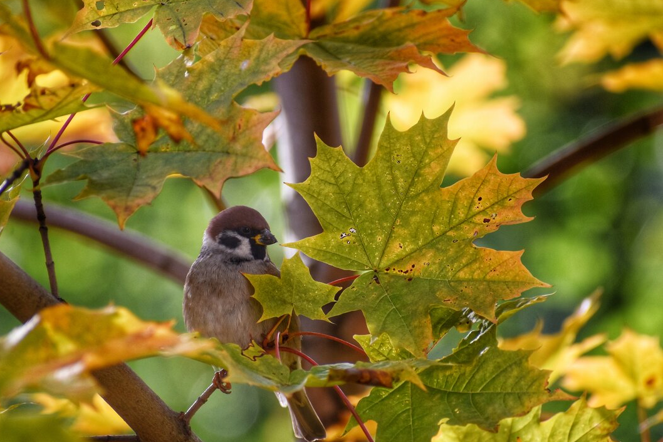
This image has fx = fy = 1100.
Along the viewing direction, how far away is the yellow maple leaf at x=468, y=108?
Answer: Approximately 79.0 centimeters.
Which of the sparrow or the green maple leaf at x=414, y=232 is the shorter distance from the camera?
Answer: The green maple leaf.
Could you tell me how far apart the sparrow at x=234, y=298 and the green maple leaf at x=414, y=232 really are?
Answer: Approximately 19.7 centimeters.
Distance of pixel x=626, y=356 from the lens?
Answer: Approximately 58.6 centimeters.
